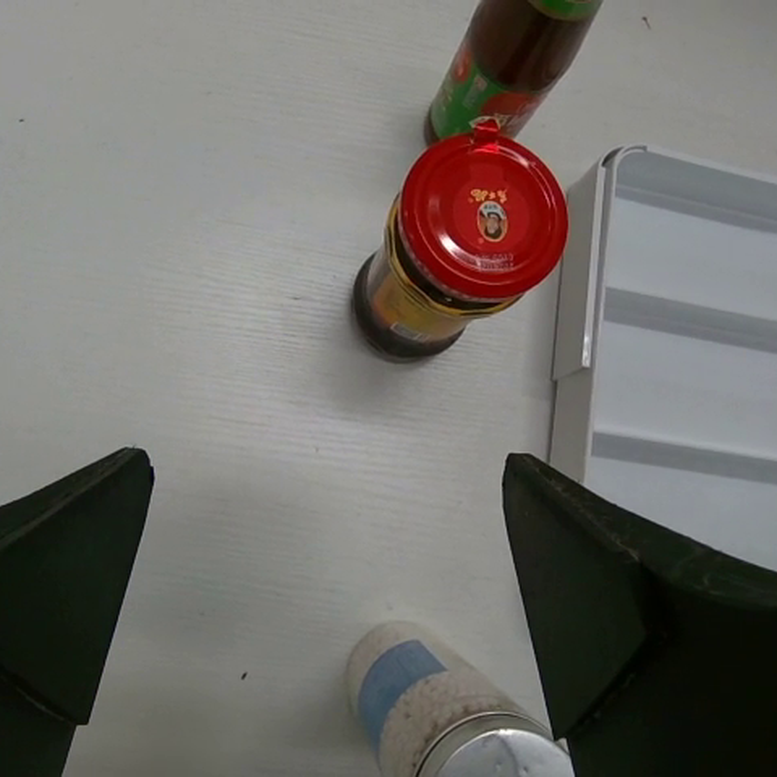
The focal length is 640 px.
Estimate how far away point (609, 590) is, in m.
0.087
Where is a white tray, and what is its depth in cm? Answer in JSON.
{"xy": [716, 365], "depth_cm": 38.5}
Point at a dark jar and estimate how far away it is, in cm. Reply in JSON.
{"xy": [475, 235], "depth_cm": 23.4}
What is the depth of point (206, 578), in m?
0.333
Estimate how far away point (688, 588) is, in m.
0.069
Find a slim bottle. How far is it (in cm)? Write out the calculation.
Pixel: (522, 44)
Endpoints: (462, 45), (549, 89)
Apparent size = √((549 - 462)² + (89 - 45)²) = 97 px
Physical size ≈ 4.7 cm
Depth = focal length · physical size / apparent size = 640 · 4.7 / 97 = 31.0 cm
